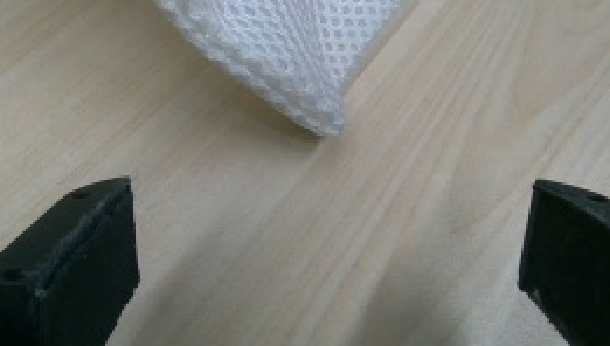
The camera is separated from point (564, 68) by 15.6cm.
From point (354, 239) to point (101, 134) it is 7.0cm.
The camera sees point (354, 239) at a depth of 12.4cm.
